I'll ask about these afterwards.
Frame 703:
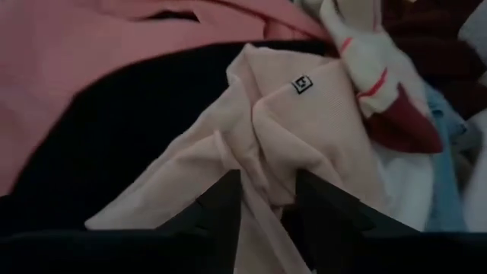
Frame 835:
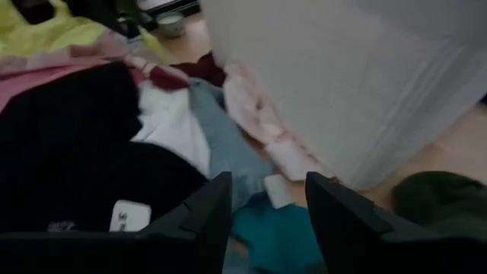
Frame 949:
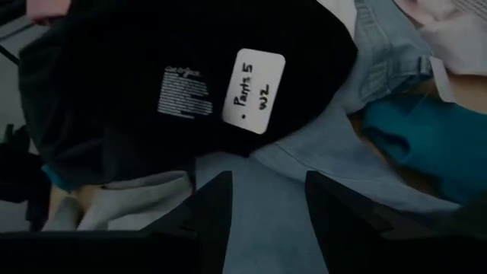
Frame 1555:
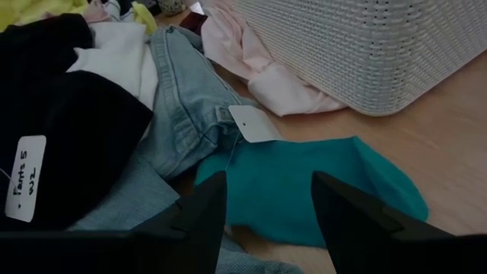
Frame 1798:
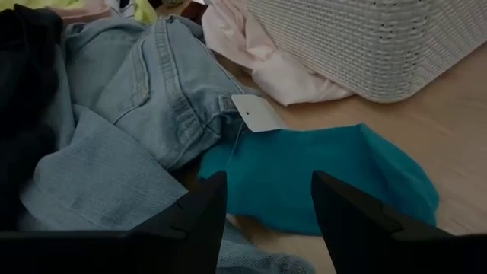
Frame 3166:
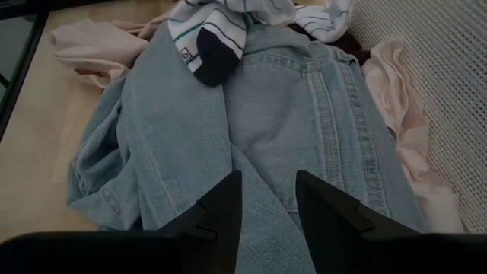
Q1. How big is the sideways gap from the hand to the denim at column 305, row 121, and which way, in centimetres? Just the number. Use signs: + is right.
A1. +3.9

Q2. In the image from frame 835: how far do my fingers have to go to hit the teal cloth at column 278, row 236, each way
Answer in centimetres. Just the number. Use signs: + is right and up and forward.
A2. +2.2, -12.3, +10.2

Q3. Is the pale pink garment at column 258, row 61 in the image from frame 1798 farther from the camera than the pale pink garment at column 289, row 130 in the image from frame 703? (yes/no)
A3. yes

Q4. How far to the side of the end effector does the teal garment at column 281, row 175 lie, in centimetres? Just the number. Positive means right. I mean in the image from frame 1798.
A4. +1.5

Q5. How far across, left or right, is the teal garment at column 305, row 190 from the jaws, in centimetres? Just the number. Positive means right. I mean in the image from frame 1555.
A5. +3.1

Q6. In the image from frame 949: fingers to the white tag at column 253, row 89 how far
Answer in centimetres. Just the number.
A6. 7.1

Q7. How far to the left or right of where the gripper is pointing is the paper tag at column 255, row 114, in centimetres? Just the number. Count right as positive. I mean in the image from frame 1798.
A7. -0.3

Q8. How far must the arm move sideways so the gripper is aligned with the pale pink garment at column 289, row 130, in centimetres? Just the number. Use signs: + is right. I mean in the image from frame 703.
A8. +0.6

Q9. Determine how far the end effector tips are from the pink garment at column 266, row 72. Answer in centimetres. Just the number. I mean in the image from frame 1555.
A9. 14.1

